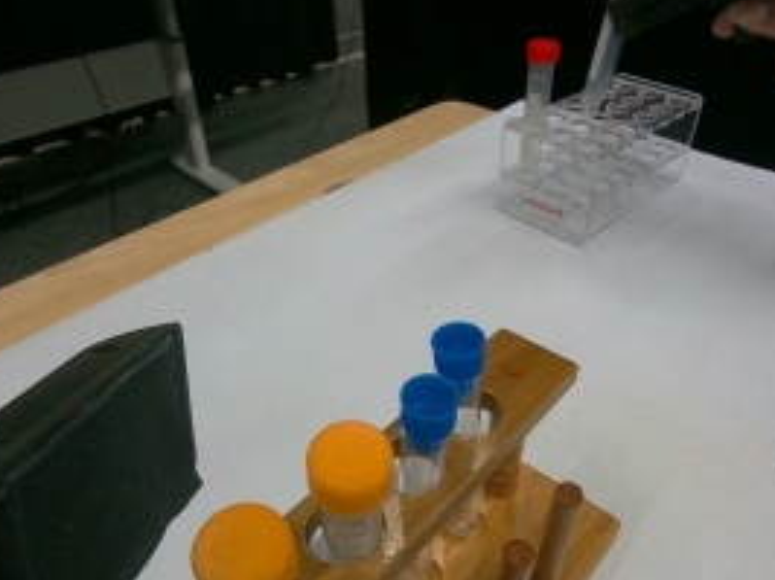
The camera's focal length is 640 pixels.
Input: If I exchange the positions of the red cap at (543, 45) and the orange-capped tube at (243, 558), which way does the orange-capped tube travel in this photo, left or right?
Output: right
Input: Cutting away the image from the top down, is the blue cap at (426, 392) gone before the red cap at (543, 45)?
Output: no
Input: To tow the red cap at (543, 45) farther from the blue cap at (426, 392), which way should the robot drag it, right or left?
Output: right
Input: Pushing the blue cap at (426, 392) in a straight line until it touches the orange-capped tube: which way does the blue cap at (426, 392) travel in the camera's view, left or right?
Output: left
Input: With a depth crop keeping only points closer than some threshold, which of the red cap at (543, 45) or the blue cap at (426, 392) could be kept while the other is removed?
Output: the blue cap
